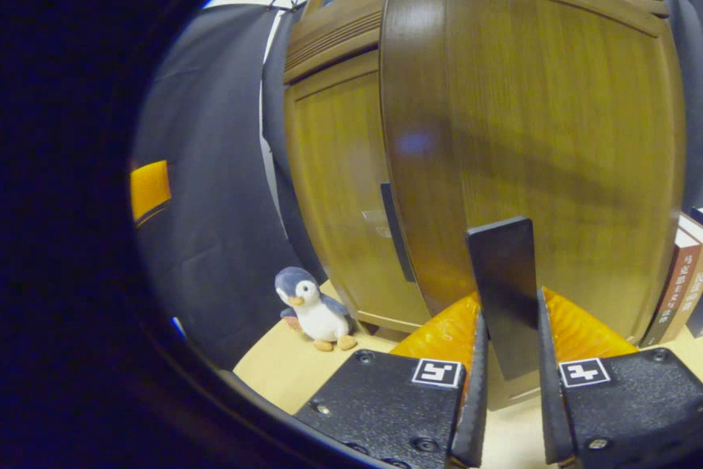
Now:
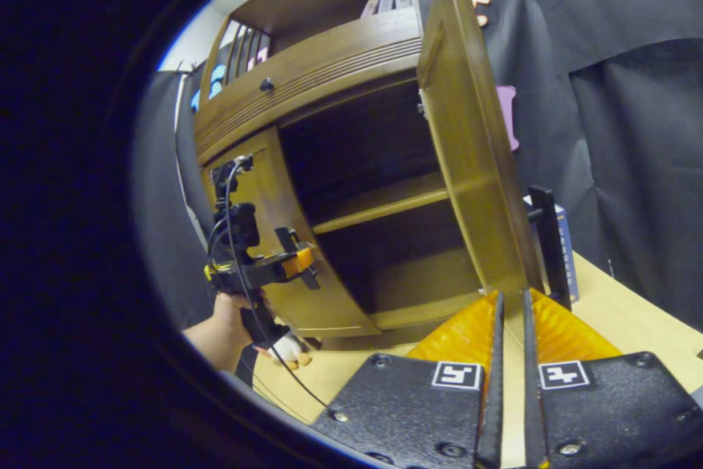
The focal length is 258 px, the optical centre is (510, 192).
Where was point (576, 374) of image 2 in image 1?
on the gripper
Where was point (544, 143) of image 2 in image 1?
[691, 152]
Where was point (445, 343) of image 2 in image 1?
on the gripper
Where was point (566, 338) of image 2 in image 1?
on the gripper
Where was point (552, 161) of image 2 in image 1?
[696, 172]
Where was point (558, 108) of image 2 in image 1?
out of view
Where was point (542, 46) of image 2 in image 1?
[699, 47]
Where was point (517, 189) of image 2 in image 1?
moved
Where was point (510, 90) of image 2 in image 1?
hidden
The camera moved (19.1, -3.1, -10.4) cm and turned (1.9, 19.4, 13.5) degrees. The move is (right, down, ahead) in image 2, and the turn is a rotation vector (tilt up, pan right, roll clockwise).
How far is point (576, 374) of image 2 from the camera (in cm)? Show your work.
Same point in image 1: it moves with the camera, so can't triangulate
Depth ≈ 5.7 cm
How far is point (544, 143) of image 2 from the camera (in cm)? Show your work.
Same point in image 1: (691, 152)
Lens distortion: too large to triangulate
Depth ≈ 107.8 cm
